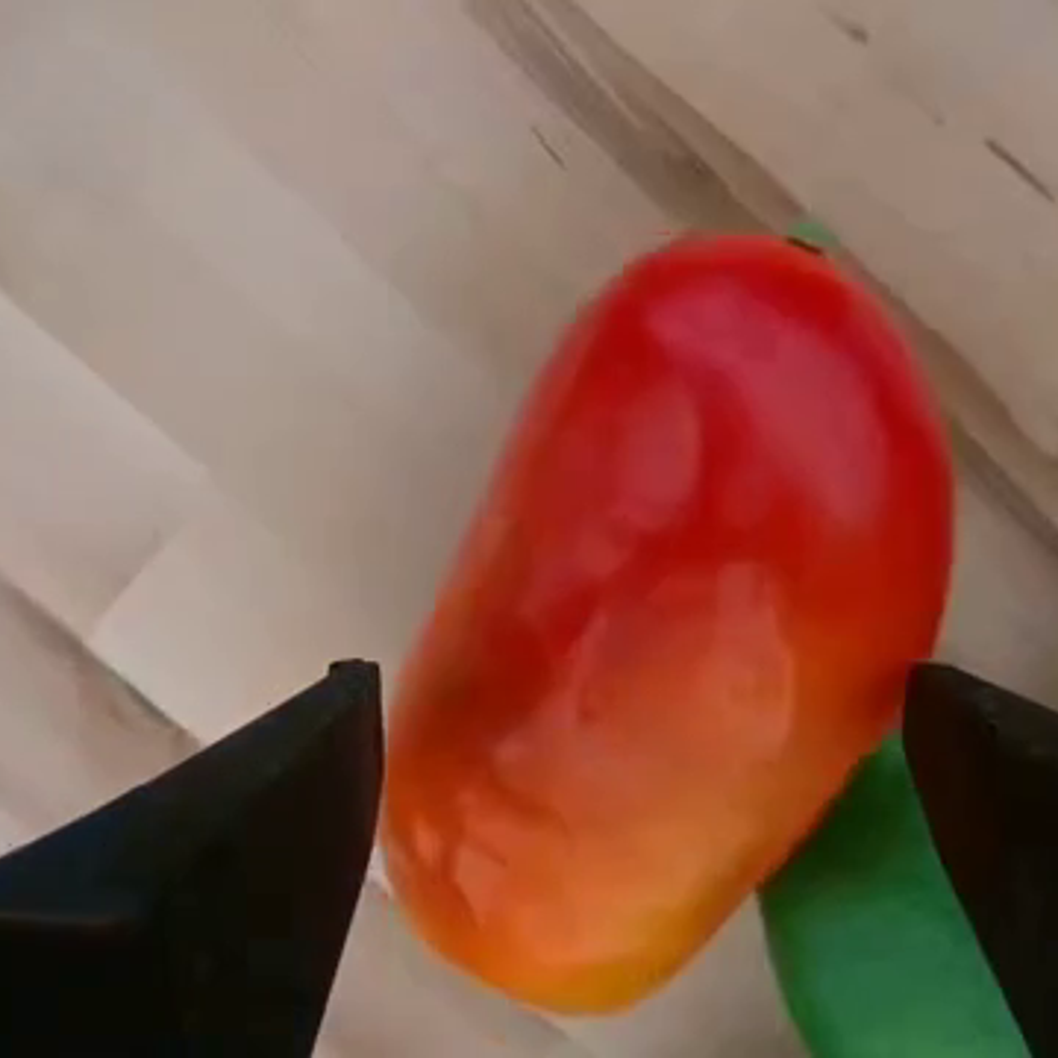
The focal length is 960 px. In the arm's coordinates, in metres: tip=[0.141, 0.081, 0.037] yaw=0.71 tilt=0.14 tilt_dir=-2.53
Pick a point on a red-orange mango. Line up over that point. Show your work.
Red-orange mango: at (662, 615)
Spot straight below the gripper: (663, 695)
Error right in the image ≈ -0.001 m
Error up in the image ≈ 0.013 m
Image right, in the arm's axes = (cos(yaw), sin(yaw)) = (cos(0.71), sin(0.71)) = (0.758, 0.652)
Image up, in the arm's axes = (-sin(yaw), cos(yaw)) = (-0.652, 0.758)
Move = error right × image right + error up × image up = -0.001 × (0.758, 0.652) + 0.013 × (-0.652, 0.758) = (-0.009, 0.009) m
New position = tip + move = (0.141, 0.081) + (-0.009, 0.009) = (0.132, 0.090) m
Length of the move = √((-0.009)² + 0.009²) = 0.013 m
Lined up before the move (within 0.02 m)? 0.013 < 0.02, so yes
